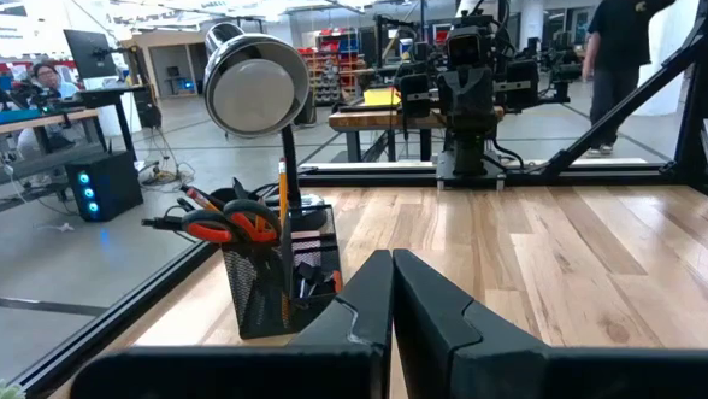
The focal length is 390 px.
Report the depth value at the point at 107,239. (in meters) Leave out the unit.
2.938
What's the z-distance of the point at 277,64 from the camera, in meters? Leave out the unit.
0.441
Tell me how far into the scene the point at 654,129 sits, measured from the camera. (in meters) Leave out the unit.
3.753
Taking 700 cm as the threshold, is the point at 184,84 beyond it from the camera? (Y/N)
N.
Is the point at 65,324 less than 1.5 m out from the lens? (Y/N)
N.
